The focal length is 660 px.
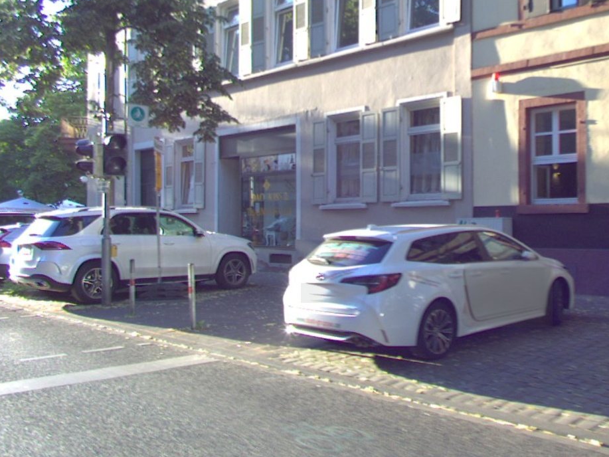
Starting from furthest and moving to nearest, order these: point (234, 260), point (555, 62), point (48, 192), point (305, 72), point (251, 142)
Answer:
point (48, 192) > point (251, 142) > point (305, 72) > point (234, 260) > point (555, 62)

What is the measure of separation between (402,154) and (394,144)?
30cm

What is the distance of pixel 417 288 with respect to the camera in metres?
6.93

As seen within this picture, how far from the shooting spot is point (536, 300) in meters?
8.35

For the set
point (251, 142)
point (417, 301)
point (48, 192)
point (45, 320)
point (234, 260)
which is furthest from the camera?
point (48, 192)

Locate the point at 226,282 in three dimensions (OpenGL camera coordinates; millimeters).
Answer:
(-1629, -1123, -14649)

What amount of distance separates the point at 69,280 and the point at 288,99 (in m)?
8.29

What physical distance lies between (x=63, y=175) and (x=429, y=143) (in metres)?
35.8

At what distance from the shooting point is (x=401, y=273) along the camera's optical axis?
272 inches

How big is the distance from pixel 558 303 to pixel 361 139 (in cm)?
851

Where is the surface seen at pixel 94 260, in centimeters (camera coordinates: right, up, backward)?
(-387, -57, -1318)

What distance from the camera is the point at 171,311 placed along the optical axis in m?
11.4

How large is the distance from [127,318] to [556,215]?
7.89 m

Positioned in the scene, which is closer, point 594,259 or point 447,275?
point 447,275

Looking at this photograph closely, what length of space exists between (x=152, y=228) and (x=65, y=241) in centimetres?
167

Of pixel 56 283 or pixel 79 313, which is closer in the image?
pixel 79 313

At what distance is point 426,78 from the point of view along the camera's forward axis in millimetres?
14761

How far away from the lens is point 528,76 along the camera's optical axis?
1273 centimetres

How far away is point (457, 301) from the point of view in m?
7.29

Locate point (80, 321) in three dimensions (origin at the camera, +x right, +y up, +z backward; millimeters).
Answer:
(-3424, -1395, -10953)

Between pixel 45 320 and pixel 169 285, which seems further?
pixel 169 285

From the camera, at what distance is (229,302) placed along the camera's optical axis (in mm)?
12496

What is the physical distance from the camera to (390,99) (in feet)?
51.3
